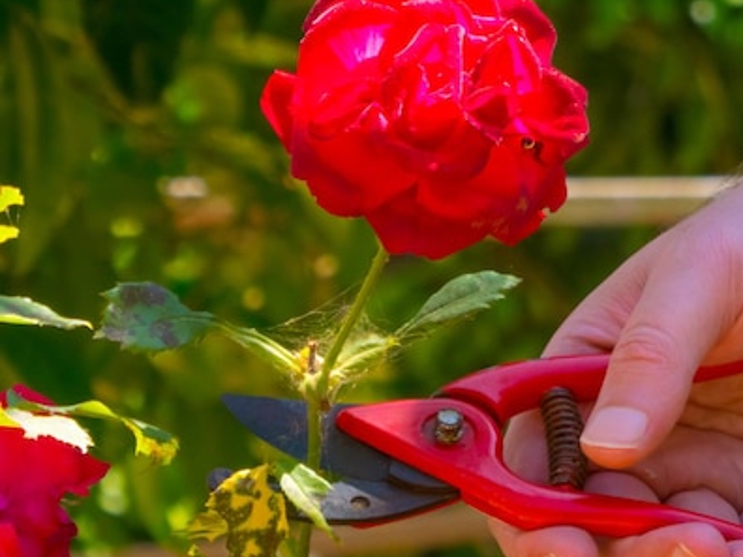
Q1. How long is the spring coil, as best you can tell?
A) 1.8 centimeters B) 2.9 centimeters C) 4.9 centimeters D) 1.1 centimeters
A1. B)

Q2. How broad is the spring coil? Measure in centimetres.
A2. 1.1 centimeters

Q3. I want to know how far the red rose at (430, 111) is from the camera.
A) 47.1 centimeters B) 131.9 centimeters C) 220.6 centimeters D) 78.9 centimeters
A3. D)

